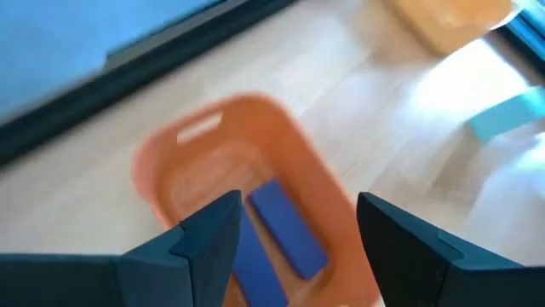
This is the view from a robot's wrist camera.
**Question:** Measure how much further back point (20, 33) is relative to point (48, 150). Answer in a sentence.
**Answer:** Point (20, 33) is farther by 30 millimetres.

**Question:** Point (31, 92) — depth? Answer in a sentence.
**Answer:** It's 201 millimetres away.

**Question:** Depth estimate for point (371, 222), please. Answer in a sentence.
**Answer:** I'd say 91 millimetres.

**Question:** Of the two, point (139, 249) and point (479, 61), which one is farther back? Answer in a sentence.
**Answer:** Point (479, 61) is the farther one.

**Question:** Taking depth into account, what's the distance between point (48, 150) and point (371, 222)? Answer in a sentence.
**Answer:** It comes to 219 millimetres.

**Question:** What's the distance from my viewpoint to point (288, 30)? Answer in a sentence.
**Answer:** It's 278 millimetres away.

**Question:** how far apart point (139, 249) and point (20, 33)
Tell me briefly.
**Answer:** Somewhere around 266 millimetres.

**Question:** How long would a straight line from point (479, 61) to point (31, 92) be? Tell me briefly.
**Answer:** About 468 millimetres apart.

